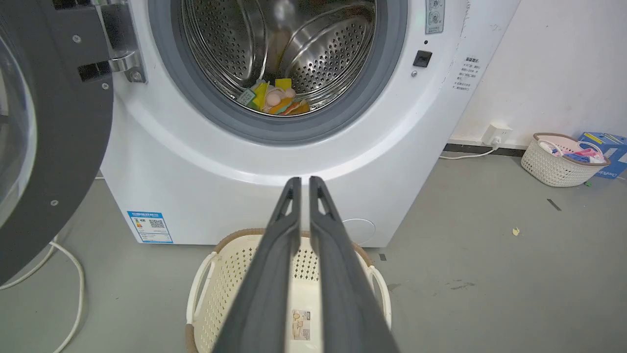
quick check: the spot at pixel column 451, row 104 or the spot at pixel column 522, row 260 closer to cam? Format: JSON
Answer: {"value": "spot at pixel column 451, row 104"}
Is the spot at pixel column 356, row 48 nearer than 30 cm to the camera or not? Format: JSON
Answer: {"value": false}
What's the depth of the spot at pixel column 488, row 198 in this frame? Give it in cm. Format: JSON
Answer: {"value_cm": 89.2}
